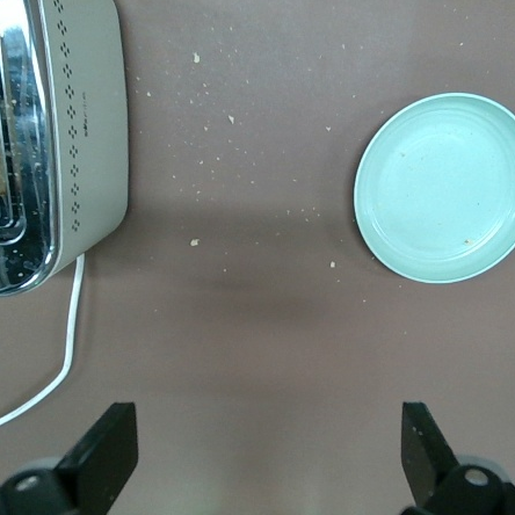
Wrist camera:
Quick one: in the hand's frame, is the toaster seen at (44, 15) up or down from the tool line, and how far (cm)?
18.7 up

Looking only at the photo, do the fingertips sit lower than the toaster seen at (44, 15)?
Yes

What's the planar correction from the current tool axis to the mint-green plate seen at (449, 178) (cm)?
17.0 right / 10.2 up

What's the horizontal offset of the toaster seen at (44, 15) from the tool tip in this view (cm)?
14.1 left

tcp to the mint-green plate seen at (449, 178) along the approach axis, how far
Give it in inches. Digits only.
12.8

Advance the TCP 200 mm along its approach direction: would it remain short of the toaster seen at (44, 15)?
No

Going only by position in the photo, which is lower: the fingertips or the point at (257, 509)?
The point at (257, 509)

